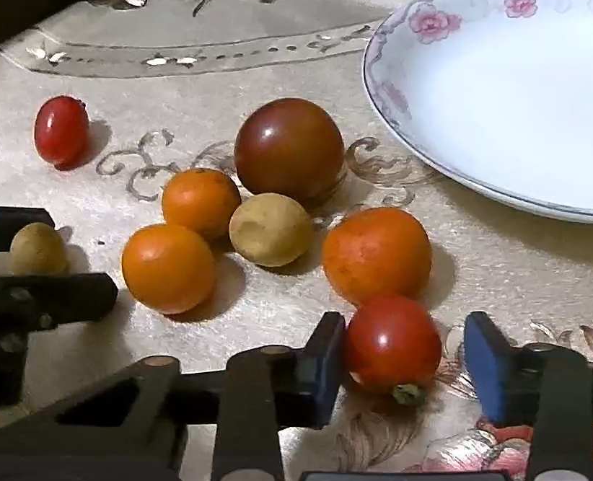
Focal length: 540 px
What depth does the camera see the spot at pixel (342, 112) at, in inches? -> 9.8
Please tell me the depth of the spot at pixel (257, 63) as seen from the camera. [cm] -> 28.7
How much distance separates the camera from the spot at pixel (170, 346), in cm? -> 18.3
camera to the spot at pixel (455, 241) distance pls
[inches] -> 7.4
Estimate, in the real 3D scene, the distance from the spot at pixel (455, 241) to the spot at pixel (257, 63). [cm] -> 16.1
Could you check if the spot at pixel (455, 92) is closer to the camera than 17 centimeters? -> No.
